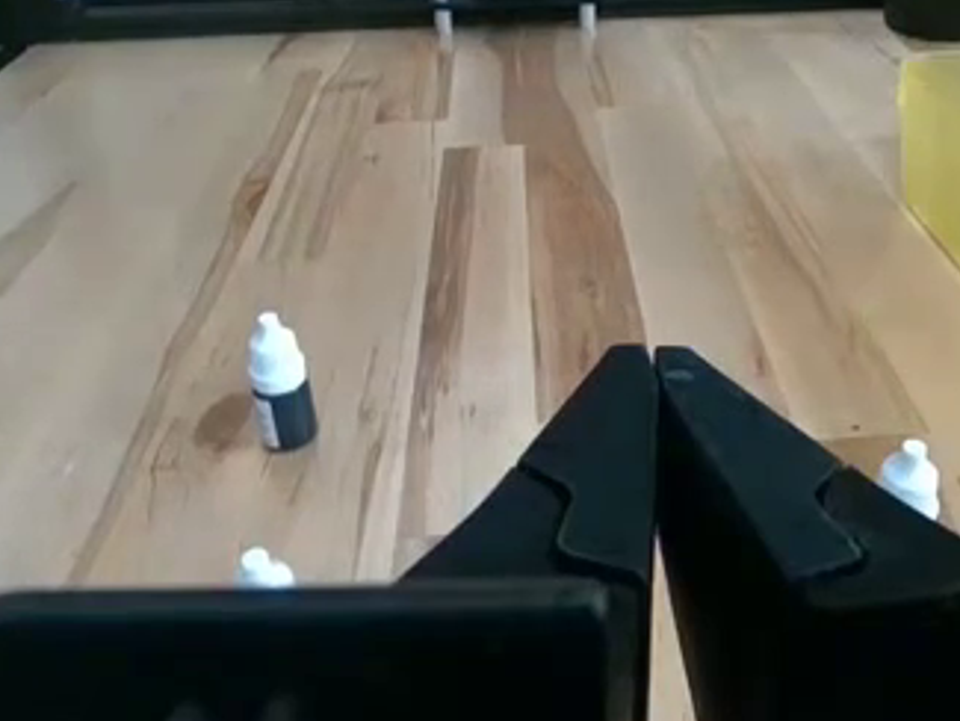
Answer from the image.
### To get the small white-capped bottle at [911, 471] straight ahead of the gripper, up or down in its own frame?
Move the gripper down.

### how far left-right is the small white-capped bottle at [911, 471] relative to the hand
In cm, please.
8.2 centimetres right or so.

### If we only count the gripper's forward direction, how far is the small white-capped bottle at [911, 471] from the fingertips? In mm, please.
Estimated 117 millimetres.

